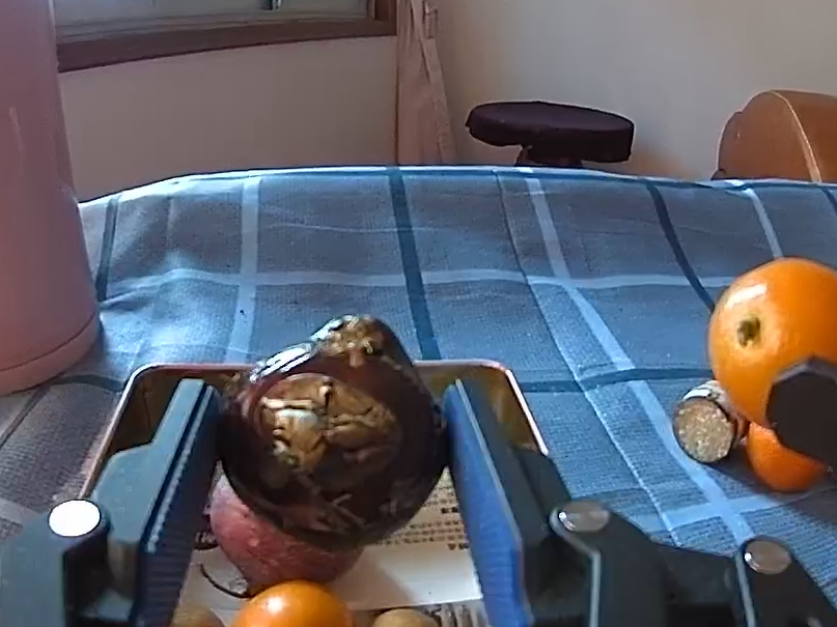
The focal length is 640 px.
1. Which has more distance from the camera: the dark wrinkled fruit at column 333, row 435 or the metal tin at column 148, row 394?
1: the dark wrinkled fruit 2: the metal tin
2
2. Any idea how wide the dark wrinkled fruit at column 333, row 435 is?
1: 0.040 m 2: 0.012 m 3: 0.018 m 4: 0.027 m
1
